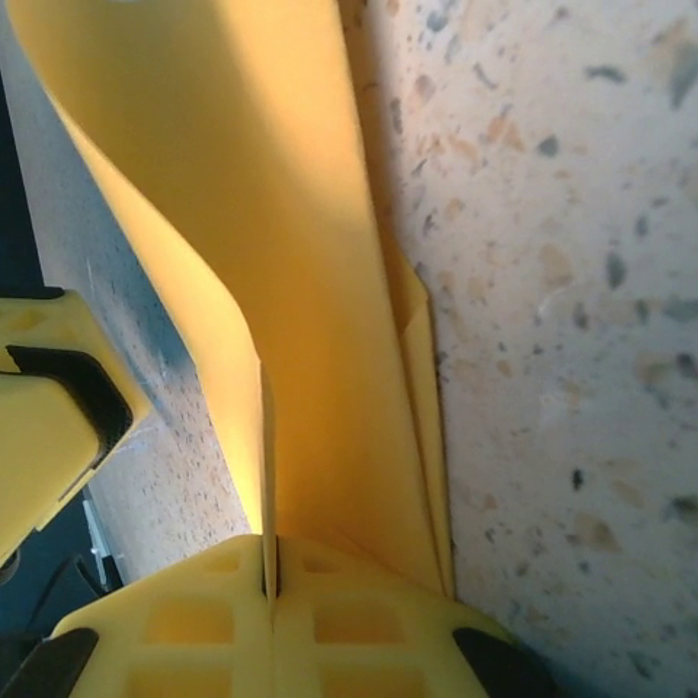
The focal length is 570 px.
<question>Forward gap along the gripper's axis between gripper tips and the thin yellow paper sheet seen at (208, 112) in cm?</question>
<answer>2.0 centimeters ahead.</answer>
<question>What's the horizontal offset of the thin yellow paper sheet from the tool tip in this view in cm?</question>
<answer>Just about 1.0 centimeters left.</answer>
